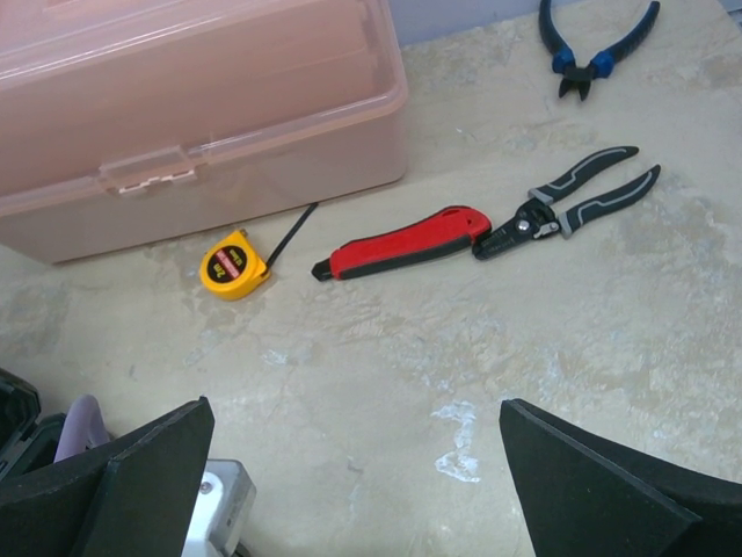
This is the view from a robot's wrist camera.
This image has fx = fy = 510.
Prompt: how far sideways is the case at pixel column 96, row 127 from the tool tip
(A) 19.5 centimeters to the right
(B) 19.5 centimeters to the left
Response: B

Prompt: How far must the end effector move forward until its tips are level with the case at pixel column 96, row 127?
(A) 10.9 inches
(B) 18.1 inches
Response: A

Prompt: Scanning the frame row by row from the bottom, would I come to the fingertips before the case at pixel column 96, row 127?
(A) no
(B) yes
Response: B

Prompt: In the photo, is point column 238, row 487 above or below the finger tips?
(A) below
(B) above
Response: A

